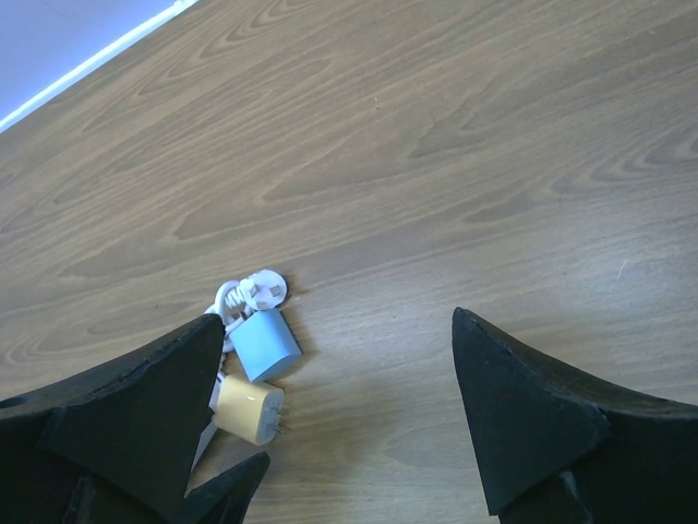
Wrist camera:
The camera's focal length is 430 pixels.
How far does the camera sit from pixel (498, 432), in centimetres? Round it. 10
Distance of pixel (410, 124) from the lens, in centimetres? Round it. 31
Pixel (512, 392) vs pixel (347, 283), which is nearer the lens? pixel (512, 392)
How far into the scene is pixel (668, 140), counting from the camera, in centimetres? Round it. 24
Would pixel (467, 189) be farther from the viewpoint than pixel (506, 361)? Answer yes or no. Yes
